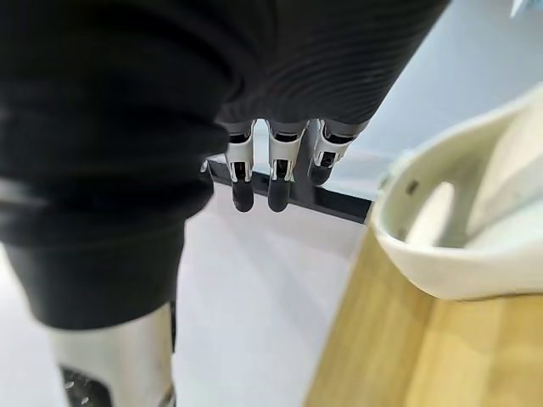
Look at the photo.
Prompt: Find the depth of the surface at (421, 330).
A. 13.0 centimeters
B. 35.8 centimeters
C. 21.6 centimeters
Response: C

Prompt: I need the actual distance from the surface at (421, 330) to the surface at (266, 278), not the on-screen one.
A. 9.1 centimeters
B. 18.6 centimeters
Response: B

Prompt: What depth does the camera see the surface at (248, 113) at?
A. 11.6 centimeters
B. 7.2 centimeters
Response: B

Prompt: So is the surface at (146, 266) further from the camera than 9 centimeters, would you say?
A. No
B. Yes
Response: A

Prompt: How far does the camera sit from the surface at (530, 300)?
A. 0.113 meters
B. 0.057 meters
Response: A

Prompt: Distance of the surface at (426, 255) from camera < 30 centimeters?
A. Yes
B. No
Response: A

